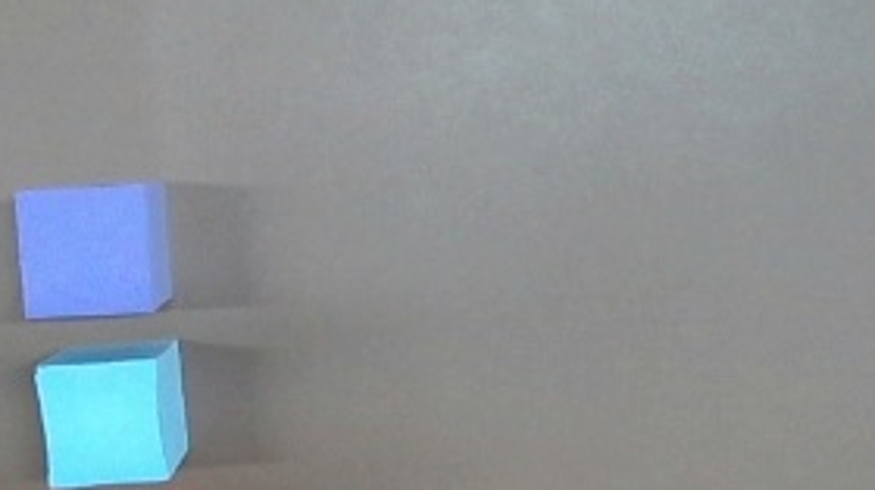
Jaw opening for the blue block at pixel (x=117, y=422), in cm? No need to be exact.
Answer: 7
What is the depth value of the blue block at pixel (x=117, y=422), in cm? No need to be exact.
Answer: 58
